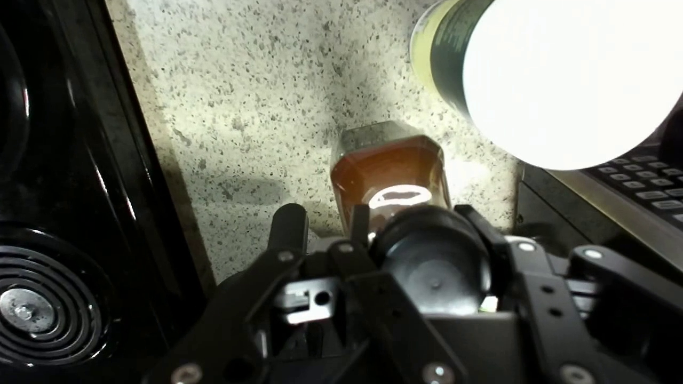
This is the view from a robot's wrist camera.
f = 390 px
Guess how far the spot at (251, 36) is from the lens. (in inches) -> 13.8 in
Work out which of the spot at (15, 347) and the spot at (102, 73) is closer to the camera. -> the spot at (102, 73)
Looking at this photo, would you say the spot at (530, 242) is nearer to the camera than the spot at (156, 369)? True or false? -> false
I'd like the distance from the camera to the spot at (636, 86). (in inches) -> 6.4 in
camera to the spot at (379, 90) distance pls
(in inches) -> 14.5 in
